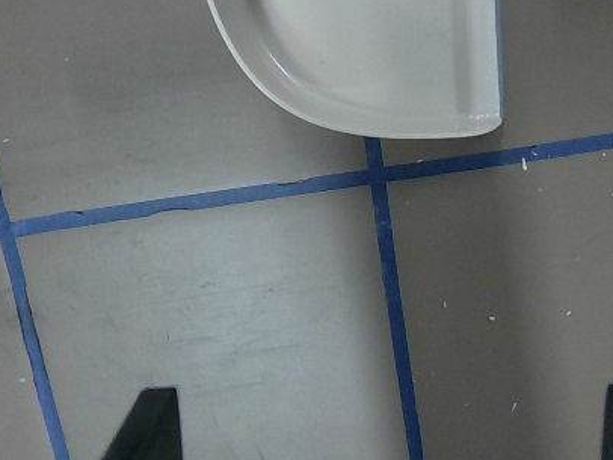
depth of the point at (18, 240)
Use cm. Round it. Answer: Roughly 46 cm.
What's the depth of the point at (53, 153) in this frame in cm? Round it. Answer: Roughly 45 cm.
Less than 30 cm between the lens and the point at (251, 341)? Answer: No.
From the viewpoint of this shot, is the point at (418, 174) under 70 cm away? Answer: Yes.
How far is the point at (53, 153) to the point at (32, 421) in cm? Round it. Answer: Roughly 18 cm.
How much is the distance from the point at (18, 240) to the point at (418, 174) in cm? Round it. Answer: Roughly 26 cm.
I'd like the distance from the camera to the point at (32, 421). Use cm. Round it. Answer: Roughly 49 cm.
